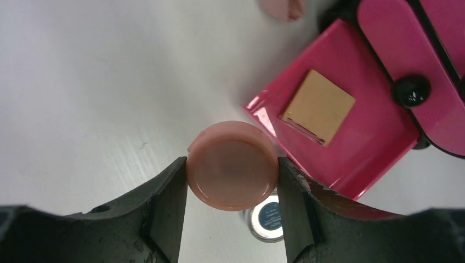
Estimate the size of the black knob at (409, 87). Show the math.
Actual size ≈ 2.8 cm
Edges: (404, 76), (418, 105)
Size in the image = sqrt((418 - 404)^2 + (105 - 76)^2) = 32 px
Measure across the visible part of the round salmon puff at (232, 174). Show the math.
Actual size ≈ 5.2 cm
Edges: (232, 121), (232, 211)
Size in the image = 211 - 121 = 90 px
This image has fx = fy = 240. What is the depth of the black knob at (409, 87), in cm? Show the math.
Depth = focal length * actual size / size in the image = 240 * 2.8 / 32 = 21.0 cm
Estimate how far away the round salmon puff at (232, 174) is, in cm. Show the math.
Depth = focal length * actual size / size in the image = 240 * 5.2 / 90 = 13.9 cm
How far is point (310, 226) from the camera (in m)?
0.082
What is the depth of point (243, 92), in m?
0.276
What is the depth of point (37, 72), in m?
0.235
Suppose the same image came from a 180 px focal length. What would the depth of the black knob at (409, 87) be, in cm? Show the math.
Depth = focal length * actual size / size in the image = 180 * 2.8 / 32 = 15.7 cm
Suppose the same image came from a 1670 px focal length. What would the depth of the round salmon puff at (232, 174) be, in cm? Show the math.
Depth = focal length * actual size / size in the image = 1670 * 5.2 / 90 = 96.5 cm
